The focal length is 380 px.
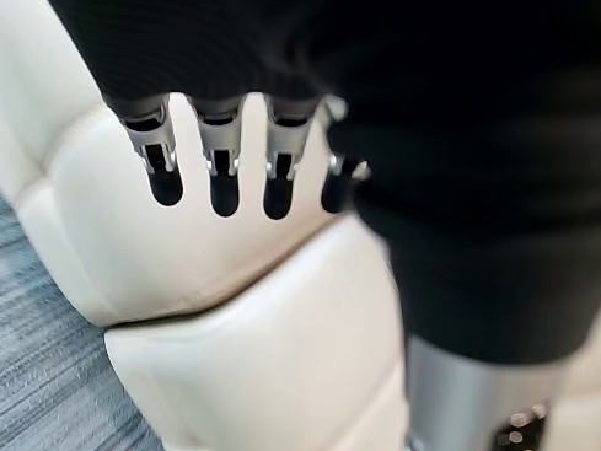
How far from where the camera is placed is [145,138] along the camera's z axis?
0.431 feet

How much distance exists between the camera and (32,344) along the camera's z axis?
556 mm

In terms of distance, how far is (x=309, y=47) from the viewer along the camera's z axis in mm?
63

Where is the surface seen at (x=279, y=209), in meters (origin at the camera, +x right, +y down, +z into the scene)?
(-0.010, -0.007, 0.182)

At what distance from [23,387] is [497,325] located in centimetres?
68.5

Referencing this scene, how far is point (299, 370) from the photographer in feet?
1.22

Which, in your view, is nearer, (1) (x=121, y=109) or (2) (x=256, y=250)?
(1) (x=121, y=109)

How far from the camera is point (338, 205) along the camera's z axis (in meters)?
0.15

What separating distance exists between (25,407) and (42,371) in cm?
5.4

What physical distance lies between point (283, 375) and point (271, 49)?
34.9cm

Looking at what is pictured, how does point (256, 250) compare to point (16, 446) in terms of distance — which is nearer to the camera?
point (256, 250)

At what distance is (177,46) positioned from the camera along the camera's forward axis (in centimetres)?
7.4

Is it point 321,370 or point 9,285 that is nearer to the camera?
point 321,370

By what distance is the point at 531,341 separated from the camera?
0.207ft

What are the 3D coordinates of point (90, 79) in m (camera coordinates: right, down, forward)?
(-0.175, -0.121, 0.331)

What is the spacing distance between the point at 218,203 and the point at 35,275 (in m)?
0.55

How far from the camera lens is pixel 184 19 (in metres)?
0.07

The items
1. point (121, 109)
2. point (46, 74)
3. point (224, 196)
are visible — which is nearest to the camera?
point (121, 109)

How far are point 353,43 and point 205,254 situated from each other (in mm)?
315

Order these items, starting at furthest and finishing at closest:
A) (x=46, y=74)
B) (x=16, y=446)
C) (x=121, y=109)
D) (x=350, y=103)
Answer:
(x=16, y=446) → (x=46, y=74) → (x=121, y=109) → (x=350, y=103)

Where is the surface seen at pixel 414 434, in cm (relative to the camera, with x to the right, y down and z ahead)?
(2.5, 4.5, 8.0)

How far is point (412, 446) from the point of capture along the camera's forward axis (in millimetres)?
81

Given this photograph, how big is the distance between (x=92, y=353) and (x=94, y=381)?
46mm
